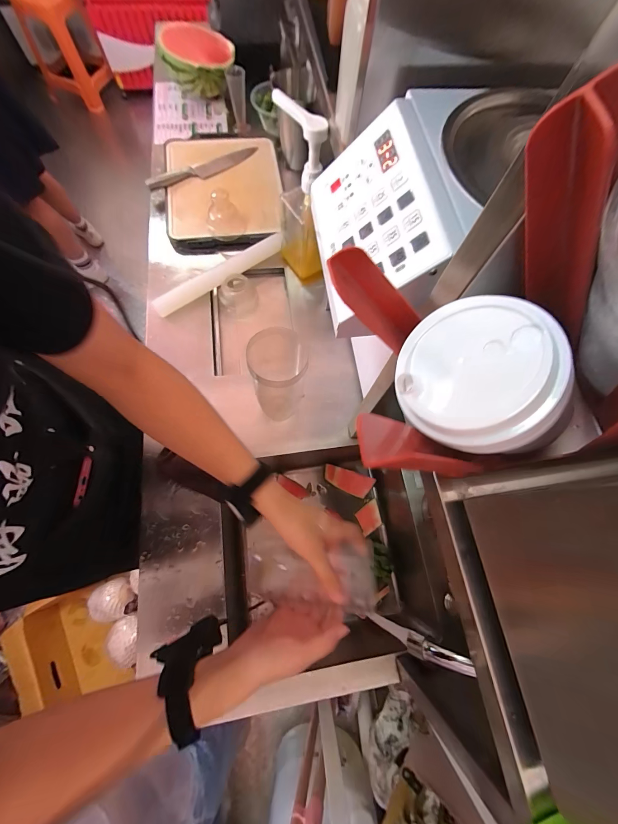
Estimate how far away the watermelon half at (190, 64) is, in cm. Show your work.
Edge pixels: (156, 52), (235, 52)
Actual span ≈ 22.4 cm
Apparent span = 235 − 156 = 79 px
Focal length ≈ 300 px
Depth = focal length × actual span / apparent span = 300 × 22.4 / 79 = 85.1 cm
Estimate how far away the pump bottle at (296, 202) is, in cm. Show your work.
Edge pixels: (293, 100), (306, 283)
Actual span ≈ 37.2 cm
Apparent span = √((306 − 293)² + (283 − 100)²) = 183 px
Depth = focal length × actual span / apparent span = 300 × 37.2 / 183 = 61.0 cm
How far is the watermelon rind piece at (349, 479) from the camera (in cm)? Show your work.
Edge pixels: (324, 474), (371, 489)
Actual span ≈ 12.1 cm
Apparent span = √((371 − 324)² + (489 − 474)²) = 49 px
Depth = focal length × actual span / apparent span = 300 × 12.1 / 49 = 74.1 cm
